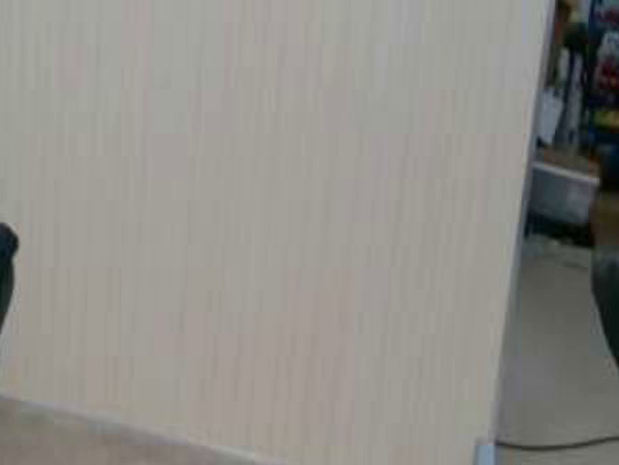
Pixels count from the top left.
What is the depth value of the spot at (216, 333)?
Depth: 118.1 cm.

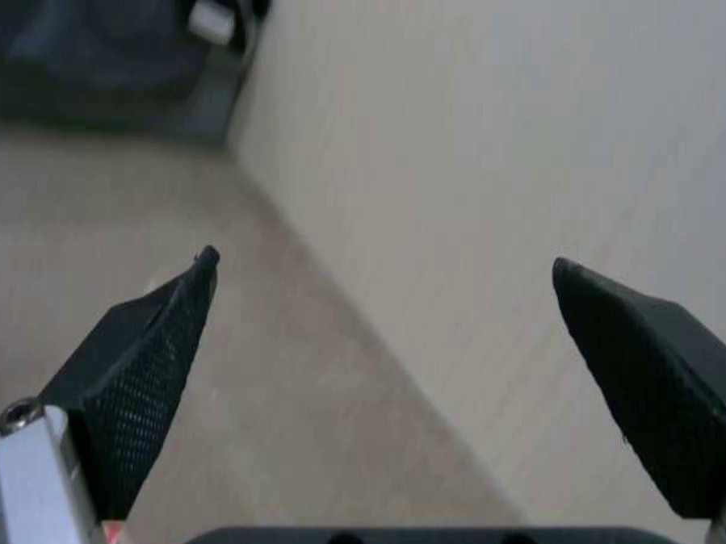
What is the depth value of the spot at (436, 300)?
Depth: 77.3 cm.

